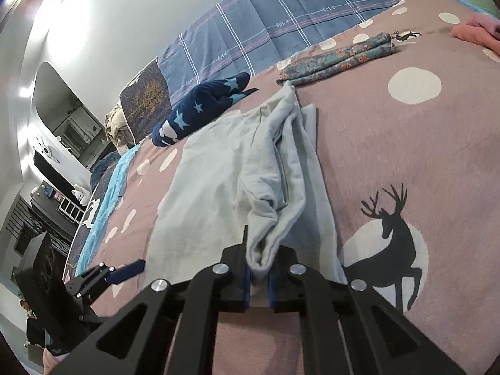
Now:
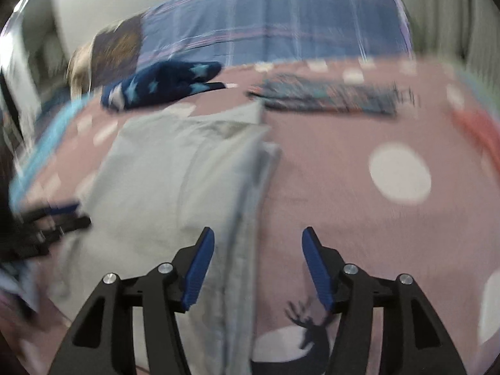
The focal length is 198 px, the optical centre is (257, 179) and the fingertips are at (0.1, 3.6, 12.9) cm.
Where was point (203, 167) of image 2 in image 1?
[262, 140]
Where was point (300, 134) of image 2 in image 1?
[329, 91]
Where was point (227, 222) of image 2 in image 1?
[293, 167]
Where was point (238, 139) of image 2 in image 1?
[282, 110]
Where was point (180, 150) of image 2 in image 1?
[238, 139]
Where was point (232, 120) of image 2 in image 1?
[272, 101]
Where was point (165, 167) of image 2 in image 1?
[232, 154]
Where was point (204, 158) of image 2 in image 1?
[262, 134]
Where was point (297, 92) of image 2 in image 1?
[314, 65]
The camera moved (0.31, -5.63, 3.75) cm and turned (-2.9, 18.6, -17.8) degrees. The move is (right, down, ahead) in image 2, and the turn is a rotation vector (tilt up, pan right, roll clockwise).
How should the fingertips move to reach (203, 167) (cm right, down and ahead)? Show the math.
Match in image 1: (262, 140)
Lens distortion: small
With the camera's turn undone = (262, 140) rotated by (2.9, -18.6, 17.8) degrees = (211, 121)
Parallax in y = 121 - 167 = -46 px
Pixels from centre = 121 - 179 = -58 px
Depth = (focal length * move down - pixels from centre * move ahead) / parallax = (198 * (-5.63) - (-58) * 3.75) / (-46) = (-1114.74 - (-217.5)) / (-46) = -897.24 / (-46) = 19.5 cm
Right of the camera ~ -5.5 cm
Down from the camera ~ -1.2 cm
From the fingertips = (right, down, depth) - fingertips = (-5.5, -1.2, 19.5) - (0.1, 3.6, 12.9) = (-5.6, -4.8, 6.6) cm
Would closing now pinch that exact spot? no
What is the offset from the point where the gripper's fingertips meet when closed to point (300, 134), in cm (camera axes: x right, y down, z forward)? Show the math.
Match in image 1: (329, 91)
Lens distortion: too large to triangulate
Depth by eye ~ 21.9 cm
Right of the camera ~ 5.0 cm
Down from the camera ~ -5.2 cm
From the fingertips = (right, down, depth) - fingertips = (5.0, -5.2, 21.9) - (0.1, 3.6, 12.9) = (4.9, -8.8, 9.0) cm
Would closing now pinch that exact spot? no
